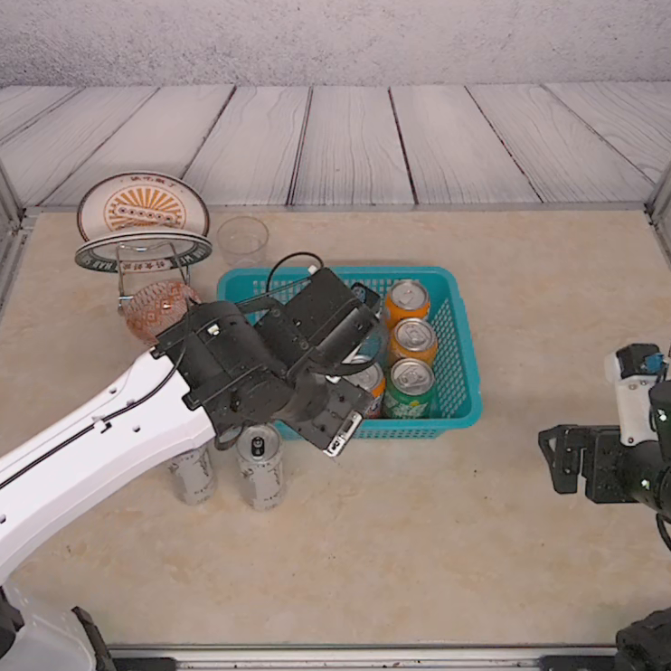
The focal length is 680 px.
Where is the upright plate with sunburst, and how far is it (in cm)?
(128, 201), 103.1 cm
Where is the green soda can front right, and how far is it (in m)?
(411, 385), 0.875 m
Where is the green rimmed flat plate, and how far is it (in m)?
(140, 250), 0.997 m
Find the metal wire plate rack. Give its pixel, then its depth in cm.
(175, 266), 107.3 cm
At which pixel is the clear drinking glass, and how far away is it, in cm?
(243, 239), 113.5 cm
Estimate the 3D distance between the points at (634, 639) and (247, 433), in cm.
44.1
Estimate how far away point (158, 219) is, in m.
1.06
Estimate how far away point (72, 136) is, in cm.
115.4
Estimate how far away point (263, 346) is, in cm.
48.0
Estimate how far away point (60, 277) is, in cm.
113.8
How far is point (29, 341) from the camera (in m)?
1.06
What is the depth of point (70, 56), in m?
1.04
